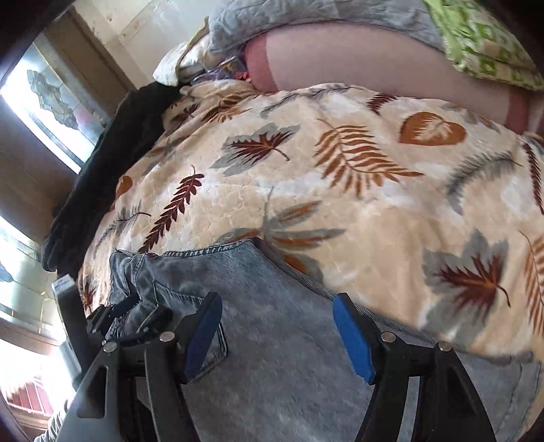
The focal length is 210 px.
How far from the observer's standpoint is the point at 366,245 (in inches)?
8.31

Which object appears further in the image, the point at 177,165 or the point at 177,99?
the point at 177,99

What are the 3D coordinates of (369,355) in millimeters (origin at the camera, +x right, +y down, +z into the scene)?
(35, 44, 65)

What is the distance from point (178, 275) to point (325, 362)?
19.5 cm

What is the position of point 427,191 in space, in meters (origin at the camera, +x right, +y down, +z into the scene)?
(0.186, -0.059, 0.202)

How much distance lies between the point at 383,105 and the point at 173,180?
443 mm

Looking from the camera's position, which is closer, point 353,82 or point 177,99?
point 353,82

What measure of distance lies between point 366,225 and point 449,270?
112 millimetres

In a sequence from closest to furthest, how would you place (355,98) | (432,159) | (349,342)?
(349,342) < (432,159) < (355,98)

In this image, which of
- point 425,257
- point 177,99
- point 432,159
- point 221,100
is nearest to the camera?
point 425,257

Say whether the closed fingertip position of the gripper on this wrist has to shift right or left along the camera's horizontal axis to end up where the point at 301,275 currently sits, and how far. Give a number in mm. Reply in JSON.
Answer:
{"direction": "right", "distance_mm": 24}

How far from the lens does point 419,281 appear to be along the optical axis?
17.5cm

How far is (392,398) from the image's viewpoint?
4.2 centimetres

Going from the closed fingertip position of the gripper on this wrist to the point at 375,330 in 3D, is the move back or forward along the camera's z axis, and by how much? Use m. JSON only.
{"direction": "back", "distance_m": 0.053}

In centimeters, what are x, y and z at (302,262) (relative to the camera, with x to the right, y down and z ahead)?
(2.9, 2.5, 23.1)

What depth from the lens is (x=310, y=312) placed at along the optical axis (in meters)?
0.184

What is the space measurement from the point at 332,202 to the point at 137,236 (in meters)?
0.344

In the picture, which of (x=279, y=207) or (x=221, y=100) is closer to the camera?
(x=279, y=207)

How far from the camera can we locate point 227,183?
0.317m

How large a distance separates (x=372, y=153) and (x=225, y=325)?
0.287 m

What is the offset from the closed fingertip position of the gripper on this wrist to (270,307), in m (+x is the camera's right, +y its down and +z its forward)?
(-0.007, 0.030, 0.071)

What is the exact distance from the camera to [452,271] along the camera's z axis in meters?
0.167

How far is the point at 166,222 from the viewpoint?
0.328 meters

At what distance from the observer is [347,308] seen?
0.312ft

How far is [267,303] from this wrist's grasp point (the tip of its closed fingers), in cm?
7.8

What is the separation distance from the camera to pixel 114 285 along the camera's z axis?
27.0 cm

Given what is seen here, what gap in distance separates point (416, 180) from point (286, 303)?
214 millimetres
